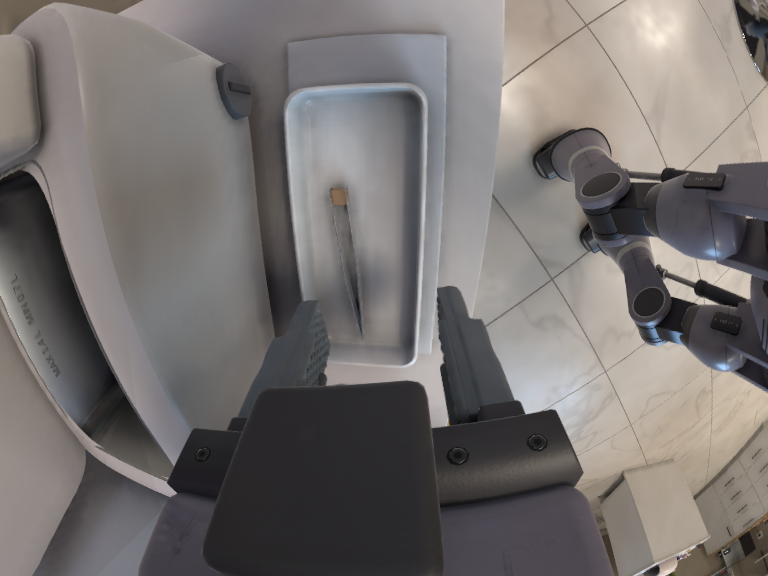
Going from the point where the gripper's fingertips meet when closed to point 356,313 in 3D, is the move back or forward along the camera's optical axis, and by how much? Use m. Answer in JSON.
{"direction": "forward", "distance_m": 0.083}

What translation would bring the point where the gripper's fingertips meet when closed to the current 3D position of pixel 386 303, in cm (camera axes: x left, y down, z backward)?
(-0.3, -0.3, -8.4)

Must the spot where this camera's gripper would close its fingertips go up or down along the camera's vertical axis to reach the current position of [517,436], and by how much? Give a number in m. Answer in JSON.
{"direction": "down", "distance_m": 0.018}

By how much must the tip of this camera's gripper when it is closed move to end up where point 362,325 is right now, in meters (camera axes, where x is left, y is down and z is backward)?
(0.014, 0.013, -0.085)

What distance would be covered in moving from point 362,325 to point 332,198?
3.76 inches

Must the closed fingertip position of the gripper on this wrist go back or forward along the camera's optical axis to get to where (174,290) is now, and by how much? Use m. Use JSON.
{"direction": "back", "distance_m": 0.045}

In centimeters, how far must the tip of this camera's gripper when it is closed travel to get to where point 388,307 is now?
8.6

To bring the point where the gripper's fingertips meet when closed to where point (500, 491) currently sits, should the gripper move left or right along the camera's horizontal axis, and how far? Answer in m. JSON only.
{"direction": "right", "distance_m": 0.024}

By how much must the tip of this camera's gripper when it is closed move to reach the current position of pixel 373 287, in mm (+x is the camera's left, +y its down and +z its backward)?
(6, -15, -79)

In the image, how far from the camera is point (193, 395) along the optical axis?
0.125 metres

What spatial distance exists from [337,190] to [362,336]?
11.0cm

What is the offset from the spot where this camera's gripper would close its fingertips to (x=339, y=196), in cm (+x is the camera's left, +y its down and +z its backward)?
(2.7, -7.2, -4.3)

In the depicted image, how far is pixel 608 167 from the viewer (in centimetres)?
48.4

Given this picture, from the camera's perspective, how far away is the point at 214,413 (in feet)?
0.468

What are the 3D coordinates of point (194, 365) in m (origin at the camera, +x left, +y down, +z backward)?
(0.085, 0.035, -0.127)

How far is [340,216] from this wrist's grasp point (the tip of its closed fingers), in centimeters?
8.8

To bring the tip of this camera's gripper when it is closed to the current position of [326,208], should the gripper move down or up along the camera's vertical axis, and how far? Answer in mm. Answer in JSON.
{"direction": "up", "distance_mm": 67}

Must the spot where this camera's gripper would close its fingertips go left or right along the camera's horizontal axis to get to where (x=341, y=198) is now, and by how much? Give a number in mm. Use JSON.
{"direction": "left", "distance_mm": 25}

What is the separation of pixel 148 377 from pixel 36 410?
6.97 inches

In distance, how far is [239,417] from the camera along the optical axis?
0.088 metres
